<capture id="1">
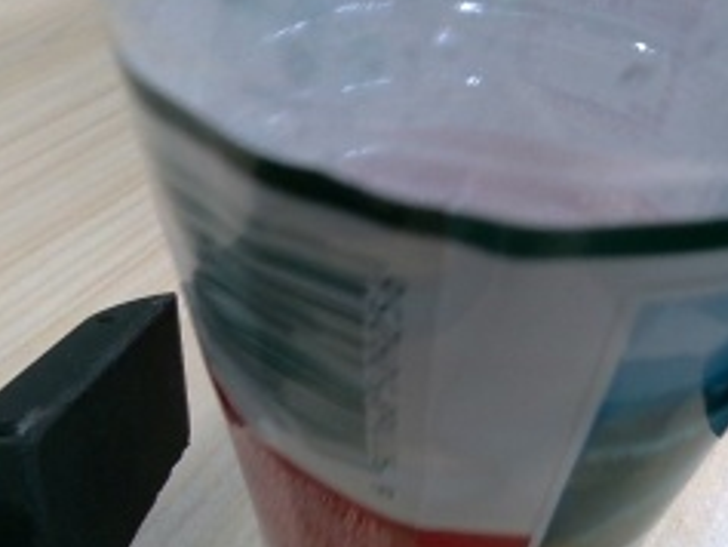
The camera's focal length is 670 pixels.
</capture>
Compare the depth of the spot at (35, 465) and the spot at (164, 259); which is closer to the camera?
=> the spot at (35, 465)
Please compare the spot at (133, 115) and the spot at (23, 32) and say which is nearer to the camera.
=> the spot at (133, 115)
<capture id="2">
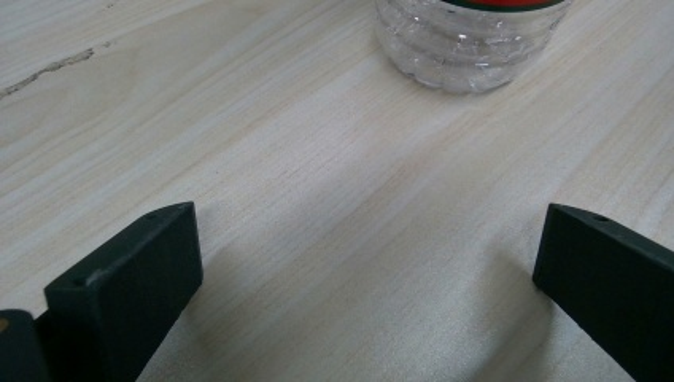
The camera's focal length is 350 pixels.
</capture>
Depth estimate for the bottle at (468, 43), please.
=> 103 mm
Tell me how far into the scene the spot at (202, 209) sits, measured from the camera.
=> 106 mm
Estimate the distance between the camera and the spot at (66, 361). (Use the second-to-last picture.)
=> 77 mm
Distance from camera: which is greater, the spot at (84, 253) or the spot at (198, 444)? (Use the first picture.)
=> the spot at (84, 253)
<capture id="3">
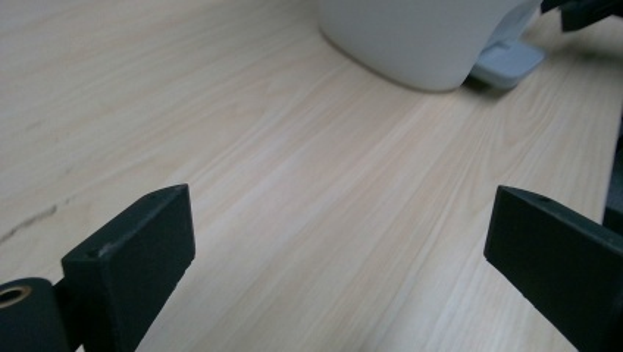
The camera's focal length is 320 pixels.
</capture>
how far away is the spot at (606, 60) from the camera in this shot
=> 337 mm
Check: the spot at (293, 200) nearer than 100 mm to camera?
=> no
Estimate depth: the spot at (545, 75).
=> 312 mm
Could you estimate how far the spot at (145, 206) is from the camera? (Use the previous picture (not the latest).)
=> 107 mm
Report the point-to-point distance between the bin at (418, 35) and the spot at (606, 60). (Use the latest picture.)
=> 247 mm
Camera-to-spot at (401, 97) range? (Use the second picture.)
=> 126 mm
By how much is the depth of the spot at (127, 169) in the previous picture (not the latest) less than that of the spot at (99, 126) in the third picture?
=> 116 mm
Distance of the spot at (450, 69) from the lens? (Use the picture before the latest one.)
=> 115 mm
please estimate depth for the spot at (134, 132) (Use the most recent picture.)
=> 228 mm
